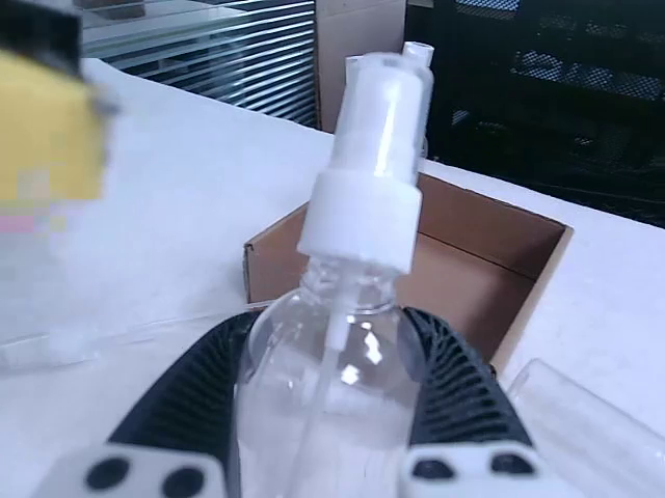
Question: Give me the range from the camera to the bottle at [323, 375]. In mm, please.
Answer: About 101 millimetres.

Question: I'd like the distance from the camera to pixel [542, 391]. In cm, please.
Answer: I'd say 26 centimetres.

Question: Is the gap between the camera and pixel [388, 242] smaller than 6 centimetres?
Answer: no

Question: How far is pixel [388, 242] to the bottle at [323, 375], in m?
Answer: Somewhere around 0.03 metres.

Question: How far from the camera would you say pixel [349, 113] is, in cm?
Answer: Somewhere near 11 centimetres.

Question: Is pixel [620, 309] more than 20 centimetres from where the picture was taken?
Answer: yes

